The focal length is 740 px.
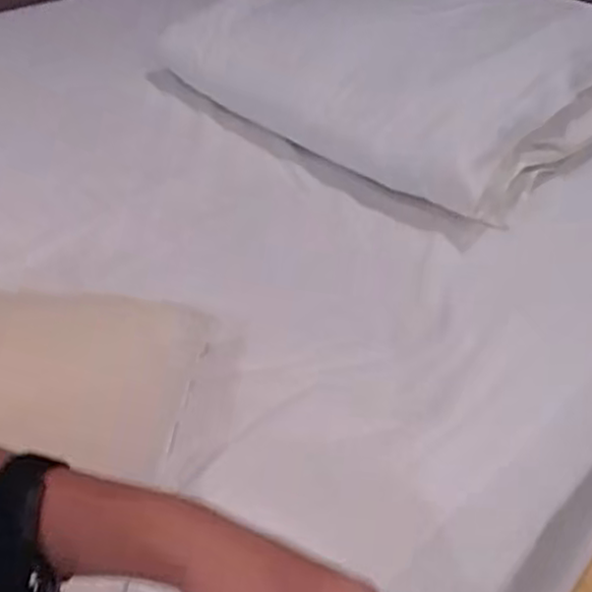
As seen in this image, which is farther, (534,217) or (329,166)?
(329,166)

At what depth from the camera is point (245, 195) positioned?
1.09m

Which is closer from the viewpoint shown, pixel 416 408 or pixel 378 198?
pixel 416 408

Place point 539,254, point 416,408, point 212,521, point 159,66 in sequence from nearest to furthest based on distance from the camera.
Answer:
point 212,521
point 416,408
point 539,254
point 159,66

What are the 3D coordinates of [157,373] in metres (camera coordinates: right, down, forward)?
(-0.123, 0.069, 0.672)

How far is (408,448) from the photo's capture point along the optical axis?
0.70 metres

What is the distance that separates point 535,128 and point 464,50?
0.653 feet

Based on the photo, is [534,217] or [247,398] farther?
[534,217]

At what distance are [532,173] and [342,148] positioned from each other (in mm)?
292

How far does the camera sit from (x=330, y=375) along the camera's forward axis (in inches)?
31.25

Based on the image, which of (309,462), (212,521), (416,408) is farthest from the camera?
(416,408)

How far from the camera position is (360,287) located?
35.98 inches

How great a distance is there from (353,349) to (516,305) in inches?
8.42

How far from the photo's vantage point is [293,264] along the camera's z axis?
977 millimetres

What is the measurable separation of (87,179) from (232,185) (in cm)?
20.8

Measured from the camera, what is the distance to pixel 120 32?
132.7 cm

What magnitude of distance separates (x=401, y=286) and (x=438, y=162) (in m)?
0.27

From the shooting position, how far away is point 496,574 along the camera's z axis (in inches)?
24.60

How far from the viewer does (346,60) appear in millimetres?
1202

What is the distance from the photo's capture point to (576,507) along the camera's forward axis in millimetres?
842

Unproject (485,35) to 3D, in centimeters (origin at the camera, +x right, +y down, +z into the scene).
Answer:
(31.0, -42.6, 118.8)

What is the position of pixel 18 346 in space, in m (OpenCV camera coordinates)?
(-0.248, 0.045, 0.685)

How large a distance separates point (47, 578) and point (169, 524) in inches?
2.55
